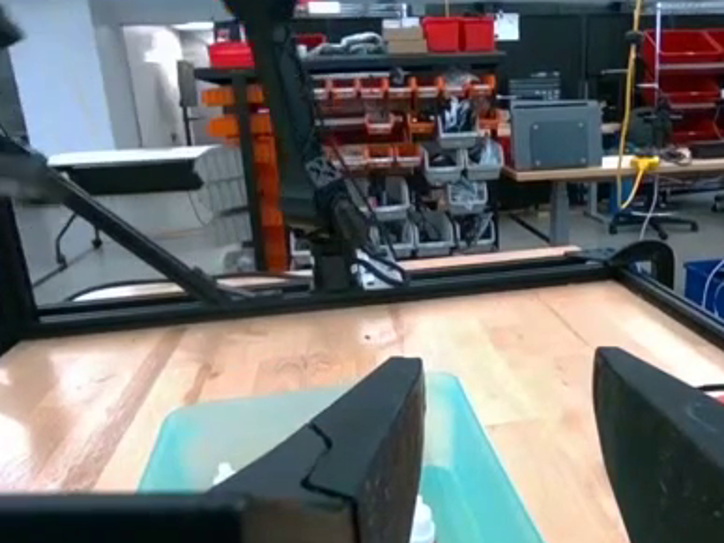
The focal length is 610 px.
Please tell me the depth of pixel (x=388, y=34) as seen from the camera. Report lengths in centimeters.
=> 209.3 centimeters
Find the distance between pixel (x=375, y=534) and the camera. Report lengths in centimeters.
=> 6.7 centimeters
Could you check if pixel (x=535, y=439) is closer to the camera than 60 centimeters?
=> yep
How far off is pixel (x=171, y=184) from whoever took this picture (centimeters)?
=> 382.0 centimeters
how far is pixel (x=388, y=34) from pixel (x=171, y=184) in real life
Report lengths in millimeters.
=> 2135 millimeters
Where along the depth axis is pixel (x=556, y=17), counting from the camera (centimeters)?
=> 354.2 centimeters
